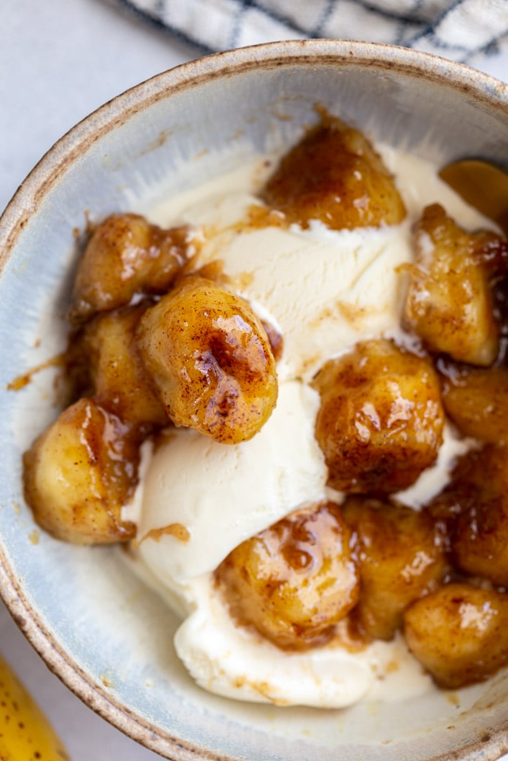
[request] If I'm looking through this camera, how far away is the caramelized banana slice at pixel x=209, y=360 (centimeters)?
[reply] 23.4 cm.
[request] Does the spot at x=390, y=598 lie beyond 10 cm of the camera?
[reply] Yes.
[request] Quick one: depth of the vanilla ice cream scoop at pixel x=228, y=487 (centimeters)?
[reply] 25.4 cm.
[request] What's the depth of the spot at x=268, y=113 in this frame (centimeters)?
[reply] 26.6 cm.
